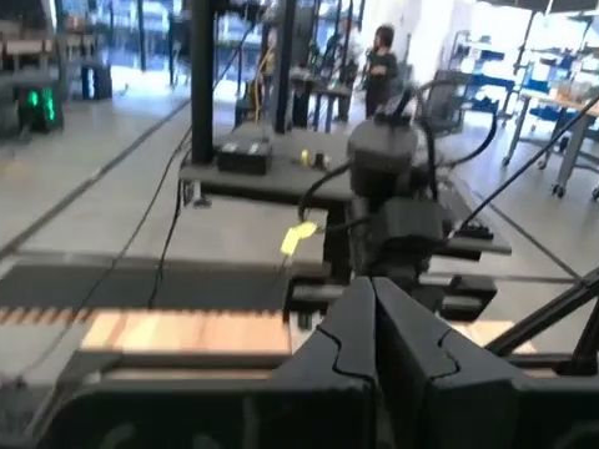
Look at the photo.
**Question:** How far is point x=171, y=64 from where the picture was taken, in feet?
**Answer:** ~16.8 feet.

**Question:** How far is point x=136, y=277 from where the picture was taken, in feet?
**Answer:** ~7.3 feet.

**Question:** How far is point x=172, y=126 from where the picture was taken, in feet?
**Answer:** ~16.7 feet.

**Question:** How far is point x=43, y=122 from where the picture was taken, in feet?
**Answer:** ~14.1 feet.

**Question:** How far is point x=58, y=207 from where the picture was taken, in feet?
**Answer:** ~9.5 feet.

**Question:** How far is point x=14, y=19 from where the picture was taken, in feet?
**Answer:** ~13.5 feet.

**Question:** In this picture, how far from the camera is point x=486, y=180, in feet?
**Answer:** ~13.3 feet.

